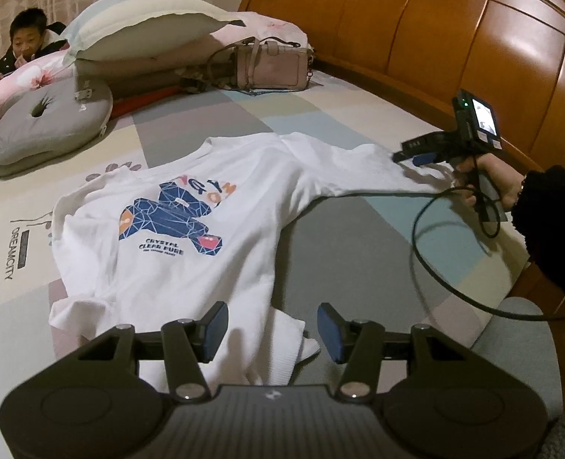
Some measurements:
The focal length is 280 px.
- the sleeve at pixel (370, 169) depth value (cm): 43
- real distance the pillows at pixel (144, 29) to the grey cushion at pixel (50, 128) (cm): 29
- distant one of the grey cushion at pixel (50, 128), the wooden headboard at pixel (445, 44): wooden headboard
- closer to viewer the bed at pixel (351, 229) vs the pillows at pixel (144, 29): bed
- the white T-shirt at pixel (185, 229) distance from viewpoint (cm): 24
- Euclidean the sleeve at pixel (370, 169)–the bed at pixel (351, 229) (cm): 15
